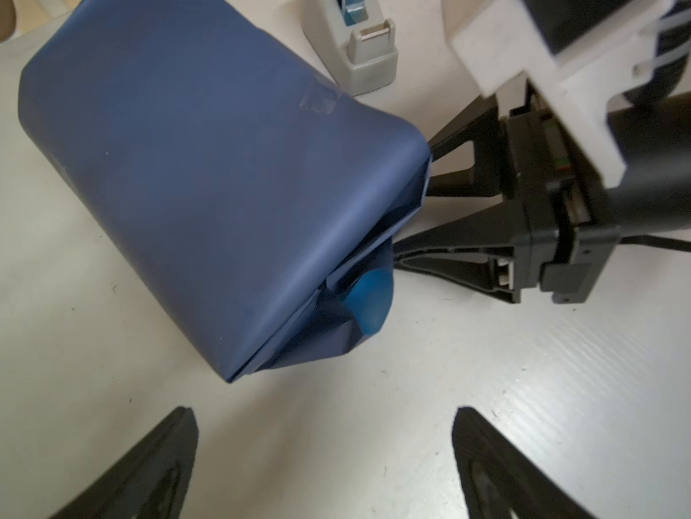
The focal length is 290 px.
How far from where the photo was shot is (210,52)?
0.523ft

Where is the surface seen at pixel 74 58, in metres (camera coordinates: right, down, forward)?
(-0.164, -0.113, 0.162)

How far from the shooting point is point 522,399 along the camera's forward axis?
18.0 centimetres

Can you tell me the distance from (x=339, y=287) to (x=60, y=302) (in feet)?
0.658

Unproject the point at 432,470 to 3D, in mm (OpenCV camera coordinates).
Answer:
(47, 109, 164)

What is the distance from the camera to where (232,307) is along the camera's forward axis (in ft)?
0.396

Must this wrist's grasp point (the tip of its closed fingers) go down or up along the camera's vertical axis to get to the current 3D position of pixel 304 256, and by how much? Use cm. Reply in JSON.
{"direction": "up", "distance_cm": 5.1}

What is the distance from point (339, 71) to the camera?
0.256 metres

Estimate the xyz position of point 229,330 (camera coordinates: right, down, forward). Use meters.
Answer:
(-0.049, 0.028, 0.119)

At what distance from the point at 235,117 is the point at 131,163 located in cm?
5.9

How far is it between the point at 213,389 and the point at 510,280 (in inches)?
7.03

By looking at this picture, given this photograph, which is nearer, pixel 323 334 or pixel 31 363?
pixel 323 334

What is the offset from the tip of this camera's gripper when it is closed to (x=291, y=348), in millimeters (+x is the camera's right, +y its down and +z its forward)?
(-21, -8, 50)

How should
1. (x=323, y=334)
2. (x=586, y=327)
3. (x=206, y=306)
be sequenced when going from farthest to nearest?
(x=586, y=327) > (x=323, y=334) > (x=206, y=306)

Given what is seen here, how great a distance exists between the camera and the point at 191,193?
13.6 cm

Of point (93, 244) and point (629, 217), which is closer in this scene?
point (629, 217)

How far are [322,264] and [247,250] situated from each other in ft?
0.111

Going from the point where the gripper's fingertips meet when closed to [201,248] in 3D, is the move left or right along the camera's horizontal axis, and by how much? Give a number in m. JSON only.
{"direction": "left", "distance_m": 0.060}

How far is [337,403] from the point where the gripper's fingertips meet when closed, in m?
0.083

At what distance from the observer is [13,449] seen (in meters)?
0.157

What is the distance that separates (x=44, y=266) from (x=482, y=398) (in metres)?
0.310

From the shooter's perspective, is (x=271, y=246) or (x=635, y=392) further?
(x=635, y=392)

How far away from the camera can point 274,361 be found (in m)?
0.147

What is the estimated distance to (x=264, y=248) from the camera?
12.5 centimetres

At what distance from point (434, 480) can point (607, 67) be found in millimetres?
188

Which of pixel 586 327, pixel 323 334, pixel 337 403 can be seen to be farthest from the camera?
pixel 586 327

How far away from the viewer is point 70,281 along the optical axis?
0.632 ft
